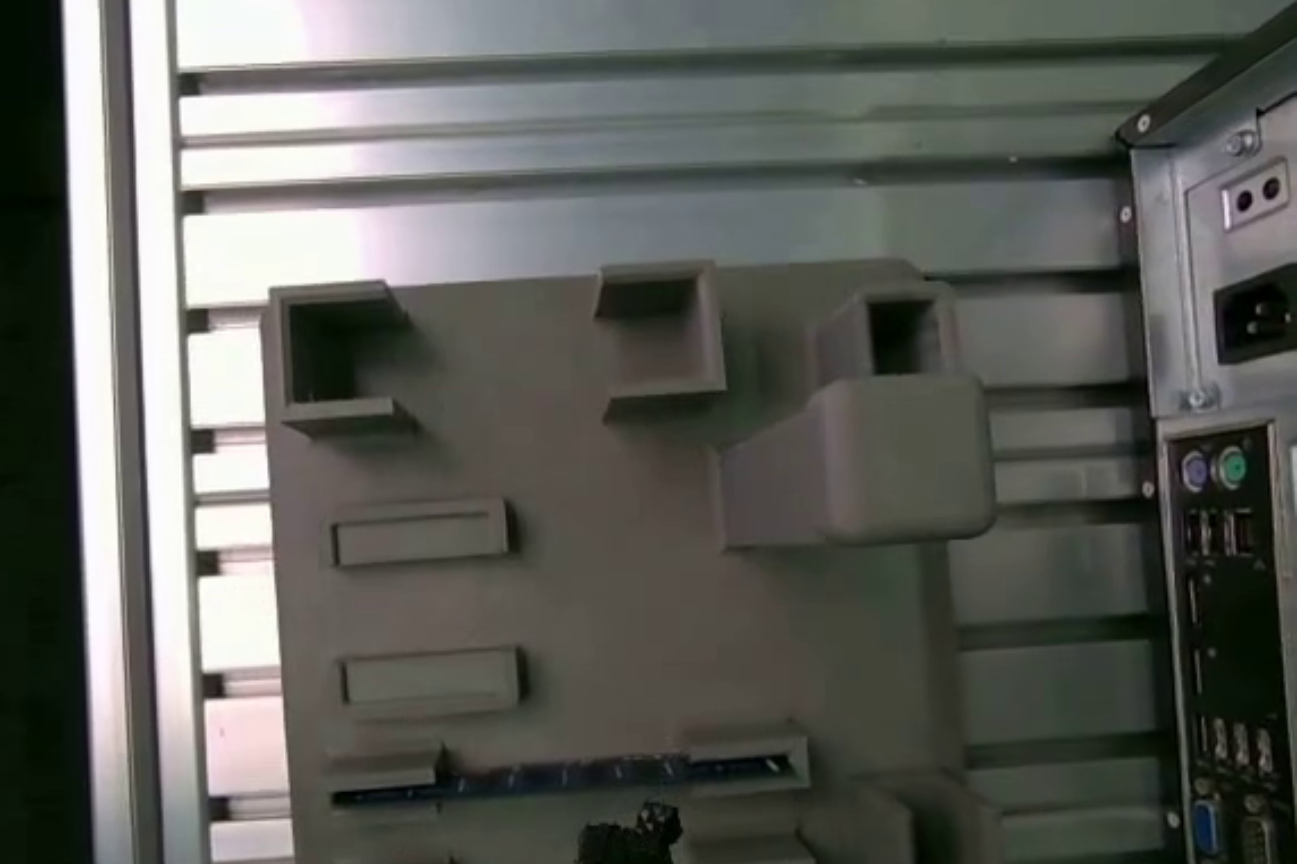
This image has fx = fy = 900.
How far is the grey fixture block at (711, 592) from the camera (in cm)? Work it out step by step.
Real size ≈ 21.6 cm
Edges: (280, 620), (945, 578)
Size in pixels = √((945 - 280)² + (620 - 578)²) = 666 px
Depth = focal length × real size / size in pixels = 900 × 21.6 / 666 = 29.2 cm
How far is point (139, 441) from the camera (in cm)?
29.5
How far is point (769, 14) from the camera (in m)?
0.304
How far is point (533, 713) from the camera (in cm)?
28.6
